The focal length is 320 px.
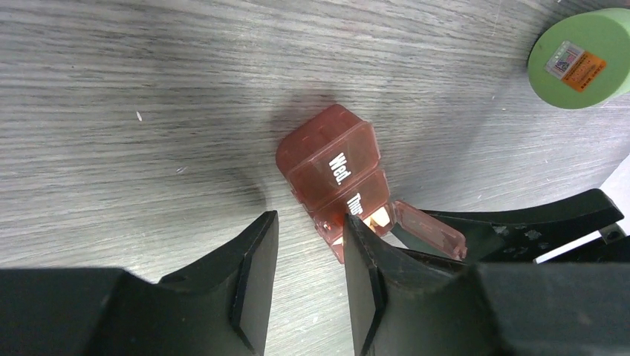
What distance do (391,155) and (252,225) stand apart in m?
0.094

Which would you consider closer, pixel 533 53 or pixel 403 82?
pixel 403 82

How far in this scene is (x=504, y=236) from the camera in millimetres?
187

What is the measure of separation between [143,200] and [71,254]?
3.3cm

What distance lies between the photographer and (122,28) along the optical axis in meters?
0.087

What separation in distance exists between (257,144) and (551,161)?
32.3 cm

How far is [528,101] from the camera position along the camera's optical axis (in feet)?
0.739

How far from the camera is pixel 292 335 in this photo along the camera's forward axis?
0.251 m

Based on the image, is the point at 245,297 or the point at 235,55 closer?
the point at 245,297

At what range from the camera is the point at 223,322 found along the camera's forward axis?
0.061 meters

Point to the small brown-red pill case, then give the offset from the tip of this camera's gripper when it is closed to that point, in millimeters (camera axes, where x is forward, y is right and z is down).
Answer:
[334,166], offset (-22, 11, -23)

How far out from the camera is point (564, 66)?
0.178m

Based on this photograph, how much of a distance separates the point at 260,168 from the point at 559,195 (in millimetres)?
440

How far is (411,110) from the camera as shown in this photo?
0.547ft

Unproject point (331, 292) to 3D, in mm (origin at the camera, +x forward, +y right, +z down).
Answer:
(241, 13, 86)

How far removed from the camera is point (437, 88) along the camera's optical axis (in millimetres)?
167

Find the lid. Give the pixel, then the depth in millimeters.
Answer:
(431, 231), 167 millimeters

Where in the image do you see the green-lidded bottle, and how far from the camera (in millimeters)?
(588, 59), 169 millimeters

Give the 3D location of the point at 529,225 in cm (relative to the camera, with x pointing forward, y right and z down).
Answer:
(18.0, 12.1, 2.7)

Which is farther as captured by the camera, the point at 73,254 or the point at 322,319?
the point at 322,319
